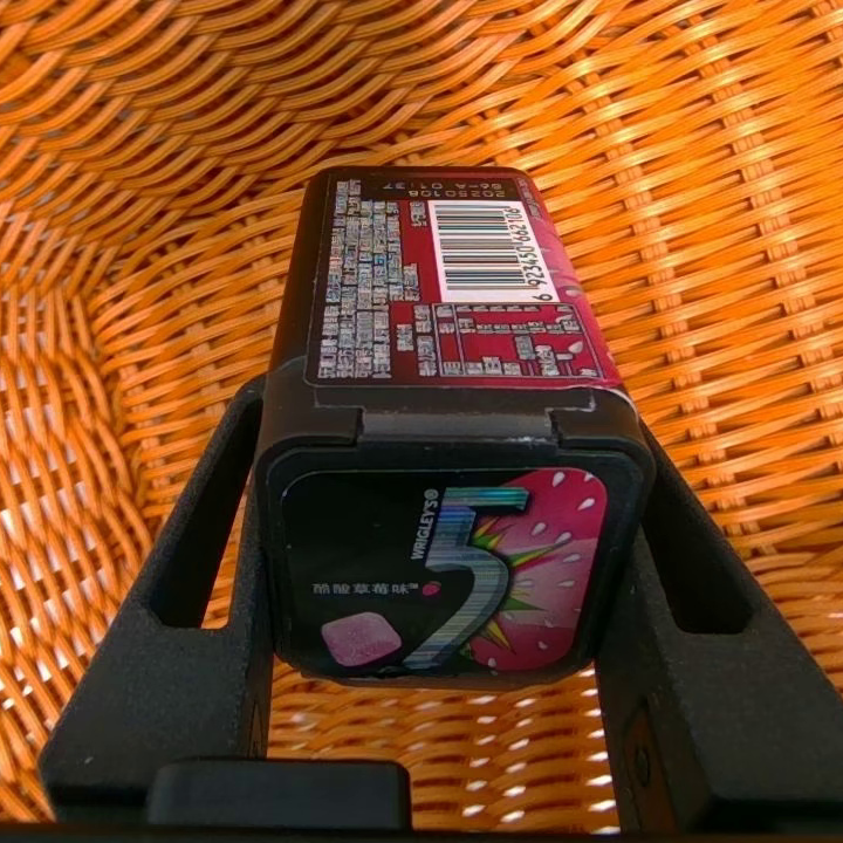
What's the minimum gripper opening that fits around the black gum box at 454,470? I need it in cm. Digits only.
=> 3.8
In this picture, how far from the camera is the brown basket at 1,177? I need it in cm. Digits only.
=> 17.5
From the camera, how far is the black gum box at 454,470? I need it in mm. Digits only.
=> 74
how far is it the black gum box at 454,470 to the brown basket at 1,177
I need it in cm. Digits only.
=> 15.0
